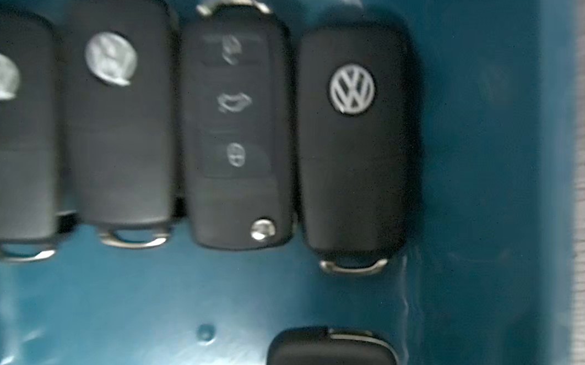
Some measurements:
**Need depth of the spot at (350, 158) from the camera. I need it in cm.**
9.3 cm

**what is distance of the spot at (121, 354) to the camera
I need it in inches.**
5.1 in

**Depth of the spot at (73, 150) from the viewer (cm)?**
10.6 cm

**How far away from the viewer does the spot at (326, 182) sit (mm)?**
94 mm

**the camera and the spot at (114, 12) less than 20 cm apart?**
yes

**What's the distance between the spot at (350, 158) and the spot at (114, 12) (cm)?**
6.7 cm

